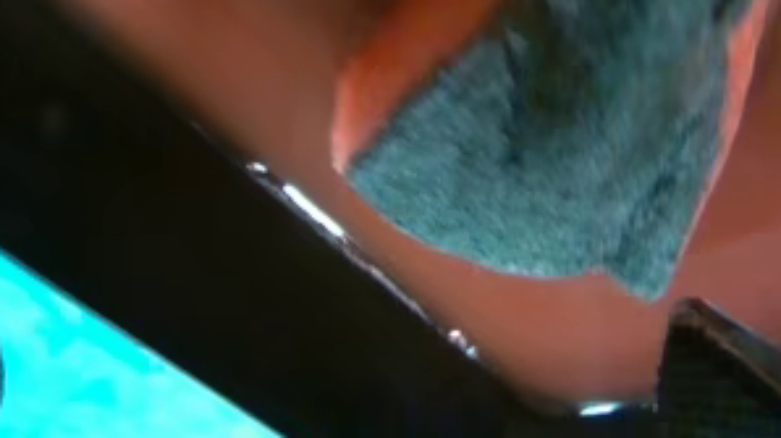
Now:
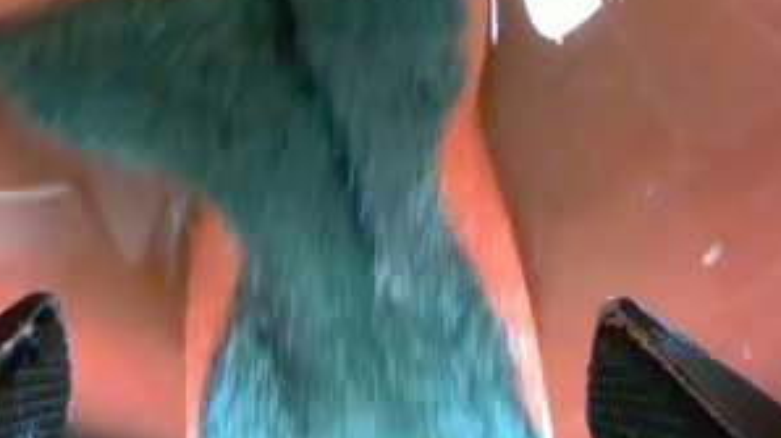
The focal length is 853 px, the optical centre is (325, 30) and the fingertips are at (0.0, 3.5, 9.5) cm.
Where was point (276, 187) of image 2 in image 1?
out of view
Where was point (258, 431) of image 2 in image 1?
[450, 147]
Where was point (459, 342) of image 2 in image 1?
[682, 139]
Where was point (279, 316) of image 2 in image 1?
[550, 42]
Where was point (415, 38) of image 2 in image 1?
out of view
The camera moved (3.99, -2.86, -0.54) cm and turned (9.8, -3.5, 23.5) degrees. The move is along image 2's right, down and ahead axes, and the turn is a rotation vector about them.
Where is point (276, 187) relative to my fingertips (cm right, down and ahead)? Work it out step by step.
In image 1: out of view, so can't triangulate
Estimated depth ≈ 8.7 cm
Right of the camera = (x - centre x) * depth / focal length = (276 - 325) * 8.7 / 853 = -0.5 cm
Down from the camera = (y - centre y) * depth / focal length = (187 - 30) * 8.7 / 853 = 1.6 cm
Offset = (right, down, depth) - fingertips = (-0.5, 1.6, 8.7) - (0.0, 3.5, 9.5) = (-0.5, -1.9, -0.8) cm
Would the fingertips close on that exact spot? no
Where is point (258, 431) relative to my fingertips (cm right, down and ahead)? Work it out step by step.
In image 1: (450, 147)
Lens distortion: small
With the camera's turn undone = (450, 147) rotated by (-9.8, 3.5, -23.5) degrees = (576, 225)
Disparity in x = 576 - 258 = 318 px
Pixels from centre = 576 - 325 = 251 px
Depth = (focal length * move right - pixels from centre * move ahead) / disparity = (853 * 3.99 - 251 * (-0.54)) / 318 = (3403.47 - (-135.54)) / 318 = 3539.01 / 318 = 11.1 cm
Right of the camera = (x - centre x) * depth / focal length = (258 - 325) * 11.1 / 853 = -0.9 cm
Down from the camera = (y - centre y) * depth / focal length = (431 - 30) * 11.1 / 853 = 5.2 cm
Offset = (right, down, depth) - fingertips = (-0.9, 5.2, 11.1) - (0.0, 3.5, 9.5) = (-0.9, 1.7, 1.6) cm
Would the fingertips close on that exact spot? no
